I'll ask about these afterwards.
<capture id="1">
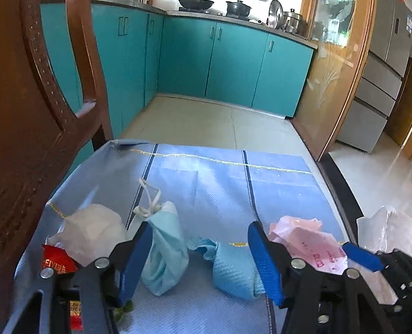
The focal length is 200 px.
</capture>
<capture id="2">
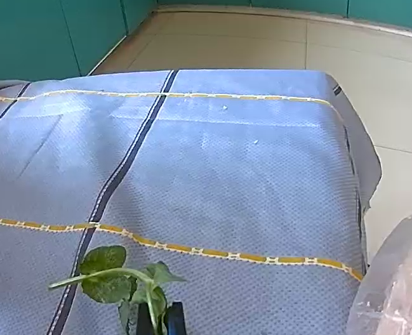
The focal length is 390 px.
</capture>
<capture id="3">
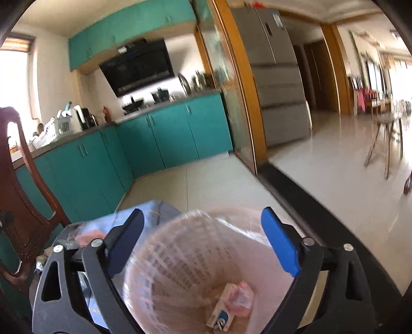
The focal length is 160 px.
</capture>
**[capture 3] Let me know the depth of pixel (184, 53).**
1874 mm

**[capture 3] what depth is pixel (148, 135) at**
1729 mm

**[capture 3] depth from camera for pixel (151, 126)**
1701 mm

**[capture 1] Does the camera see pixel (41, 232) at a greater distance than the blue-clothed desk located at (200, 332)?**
yes

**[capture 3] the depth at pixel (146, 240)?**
255 mm

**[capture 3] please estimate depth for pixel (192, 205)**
1191 mm

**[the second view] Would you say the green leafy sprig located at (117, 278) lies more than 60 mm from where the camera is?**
yes

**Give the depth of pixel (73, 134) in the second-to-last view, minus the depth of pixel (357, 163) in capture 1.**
-1147 mm

